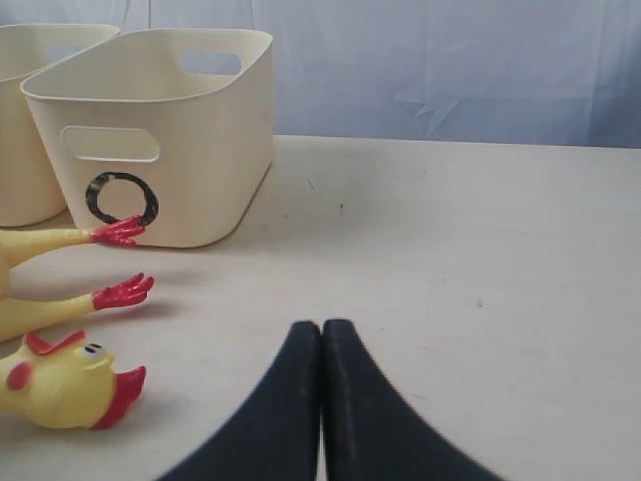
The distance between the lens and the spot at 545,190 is 0.55 metres.
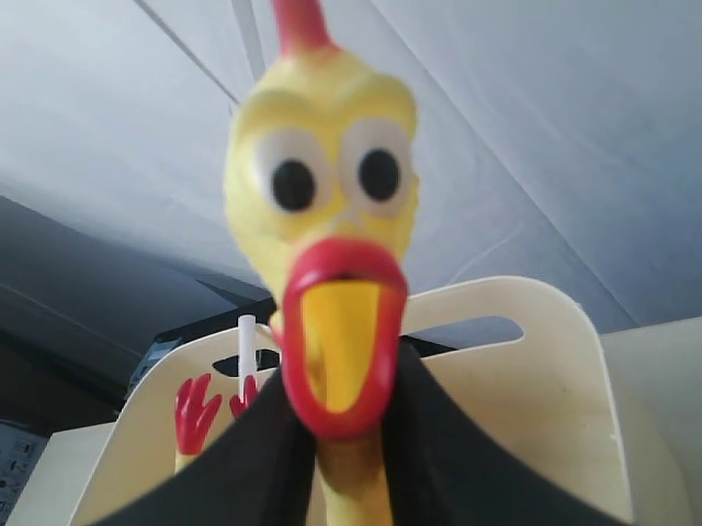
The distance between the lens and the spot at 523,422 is 0.35 metres.
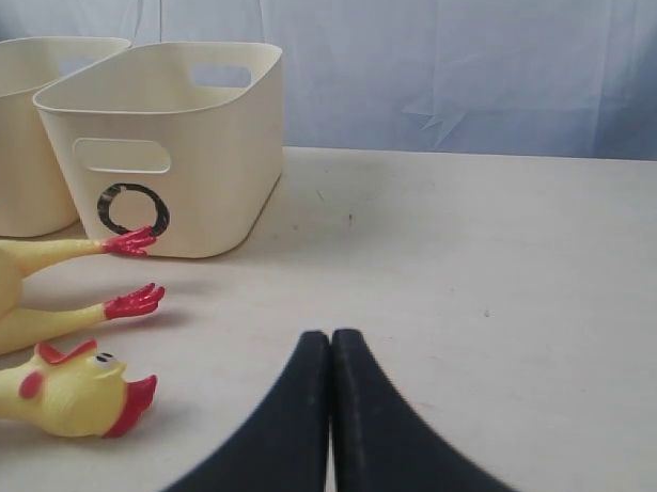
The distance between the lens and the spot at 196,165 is 0.42 metres.
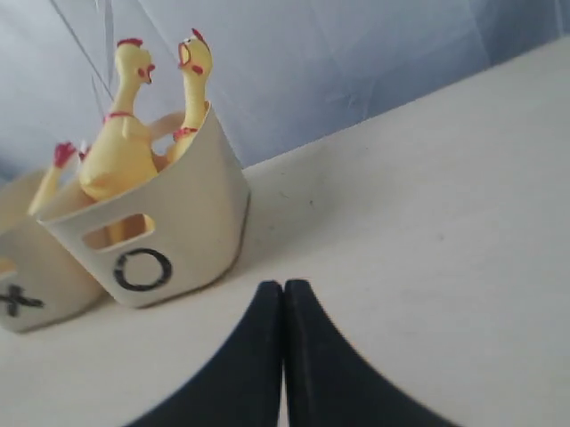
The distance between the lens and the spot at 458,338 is 0.31 metres.
